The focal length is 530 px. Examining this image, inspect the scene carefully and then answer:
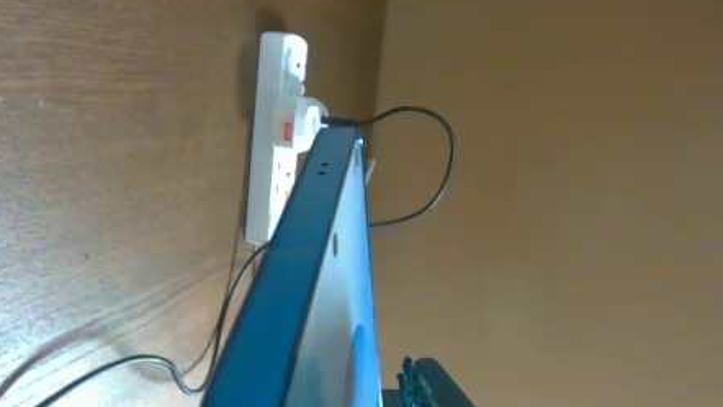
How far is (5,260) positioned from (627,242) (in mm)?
776

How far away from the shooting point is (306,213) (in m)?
0.095

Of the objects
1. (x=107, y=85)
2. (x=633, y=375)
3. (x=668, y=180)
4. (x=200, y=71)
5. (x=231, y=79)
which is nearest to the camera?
(x=107, y=85)

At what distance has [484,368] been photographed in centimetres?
90.2

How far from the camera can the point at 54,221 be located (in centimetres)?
30.4

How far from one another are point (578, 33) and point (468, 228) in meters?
0.335

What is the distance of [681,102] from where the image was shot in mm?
734

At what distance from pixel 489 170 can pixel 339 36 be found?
326 mm

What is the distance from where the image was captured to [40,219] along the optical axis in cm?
29.4

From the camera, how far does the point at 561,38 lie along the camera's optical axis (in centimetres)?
77.2

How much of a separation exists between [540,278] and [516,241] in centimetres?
7.1

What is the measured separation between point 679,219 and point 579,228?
0.135m

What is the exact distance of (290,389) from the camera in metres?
0.063

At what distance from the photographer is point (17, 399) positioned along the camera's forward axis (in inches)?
11.86

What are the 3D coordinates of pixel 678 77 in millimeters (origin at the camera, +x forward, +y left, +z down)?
(731, -440, -175)

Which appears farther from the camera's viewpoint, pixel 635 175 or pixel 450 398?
pixel 635 175

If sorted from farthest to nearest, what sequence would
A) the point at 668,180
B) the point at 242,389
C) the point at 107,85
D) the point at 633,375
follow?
the point at 633,375, the point at 668,180, the point at 107,85, the point at 242,389

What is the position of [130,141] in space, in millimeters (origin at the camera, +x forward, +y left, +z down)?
(351, 154, -41)

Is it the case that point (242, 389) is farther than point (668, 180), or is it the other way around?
point (668, 180)

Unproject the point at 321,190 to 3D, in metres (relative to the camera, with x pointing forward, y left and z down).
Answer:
(0.102, 0.008, -0.003)

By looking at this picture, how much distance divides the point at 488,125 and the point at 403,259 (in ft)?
0.876

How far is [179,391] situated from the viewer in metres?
0.466

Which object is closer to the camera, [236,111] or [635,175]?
[236,111]
